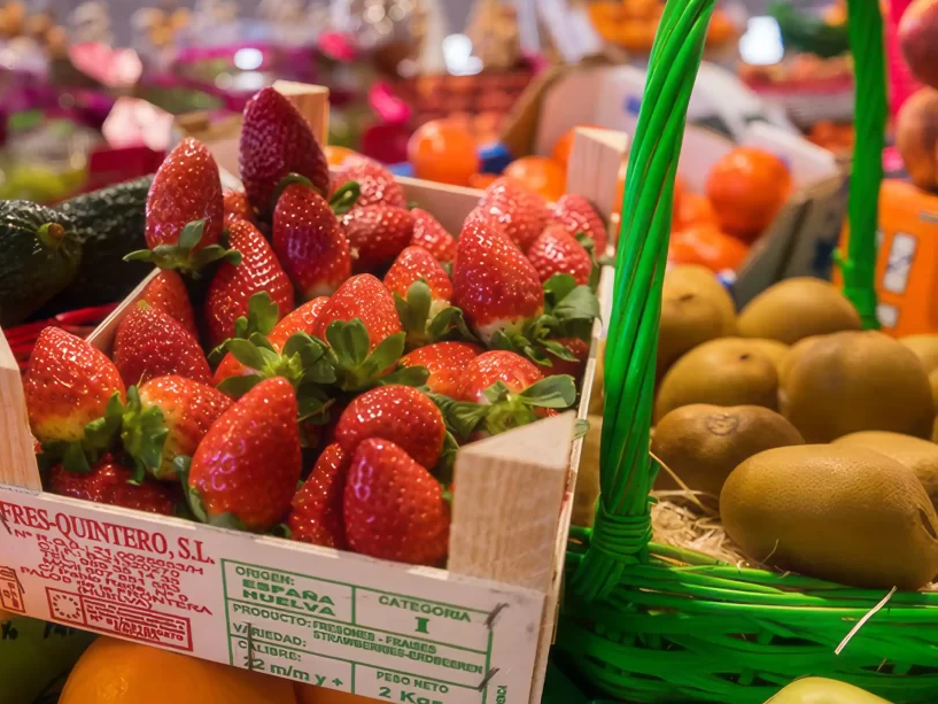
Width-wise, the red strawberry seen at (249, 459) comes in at 35 mm.
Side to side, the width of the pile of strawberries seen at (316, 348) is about 189 mm.
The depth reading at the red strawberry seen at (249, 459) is 379 mm.
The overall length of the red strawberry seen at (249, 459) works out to 55 mm.
